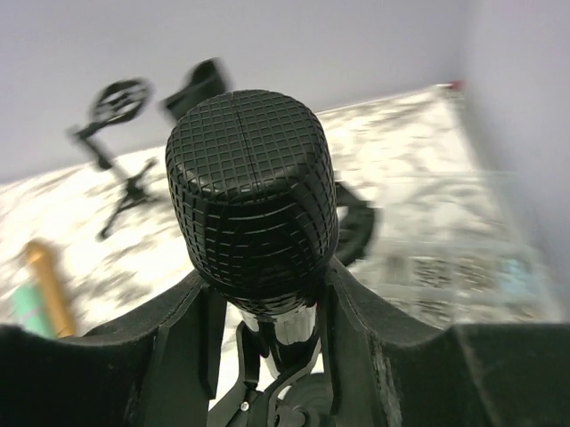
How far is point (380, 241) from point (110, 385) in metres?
0.506

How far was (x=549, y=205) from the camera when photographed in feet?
1.450

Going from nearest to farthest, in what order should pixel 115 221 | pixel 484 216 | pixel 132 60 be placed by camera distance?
pixel 484 216
pixel 132 60
pixel 115 221

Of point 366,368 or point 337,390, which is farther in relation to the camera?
point 337,390

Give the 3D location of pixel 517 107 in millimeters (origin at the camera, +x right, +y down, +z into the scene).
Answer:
(324, -153, 488)

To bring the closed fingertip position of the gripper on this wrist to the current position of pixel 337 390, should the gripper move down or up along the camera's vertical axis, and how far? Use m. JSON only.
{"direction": "down", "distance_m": 0.031}

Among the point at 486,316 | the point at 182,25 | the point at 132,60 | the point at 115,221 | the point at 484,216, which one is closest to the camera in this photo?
the point at 486,316

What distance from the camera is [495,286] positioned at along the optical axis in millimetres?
437

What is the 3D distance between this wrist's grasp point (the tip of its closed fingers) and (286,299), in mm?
40

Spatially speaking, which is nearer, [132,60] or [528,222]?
[528,222]

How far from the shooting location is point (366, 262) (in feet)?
1.694

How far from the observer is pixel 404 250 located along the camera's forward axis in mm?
516

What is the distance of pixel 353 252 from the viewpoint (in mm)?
305

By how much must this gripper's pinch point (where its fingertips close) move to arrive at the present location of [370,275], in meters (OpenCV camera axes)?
(0.127, 0.067, 0.357)

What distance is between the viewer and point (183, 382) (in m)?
0.084

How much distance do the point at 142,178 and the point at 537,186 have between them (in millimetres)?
689

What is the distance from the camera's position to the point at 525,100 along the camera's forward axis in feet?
1.528

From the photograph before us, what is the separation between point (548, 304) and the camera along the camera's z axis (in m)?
0.406

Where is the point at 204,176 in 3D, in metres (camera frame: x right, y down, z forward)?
(-0.019, -0.009, 0.082)

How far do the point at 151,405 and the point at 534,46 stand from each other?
546 mm

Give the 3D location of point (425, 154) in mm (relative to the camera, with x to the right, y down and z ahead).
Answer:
(235, -104, 594)

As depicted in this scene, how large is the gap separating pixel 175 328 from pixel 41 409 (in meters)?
0.037

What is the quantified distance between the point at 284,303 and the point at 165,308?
0.040 m

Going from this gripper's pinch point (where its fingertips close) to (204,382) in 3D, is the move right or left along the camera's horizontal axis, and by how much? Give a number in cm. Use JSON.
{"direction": "left", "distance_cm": 1.9}

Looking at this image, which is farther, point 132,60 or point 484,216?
point 132,60

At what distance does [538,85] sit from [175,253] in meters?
0.585

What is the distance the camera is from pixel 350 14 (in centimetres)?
55.6
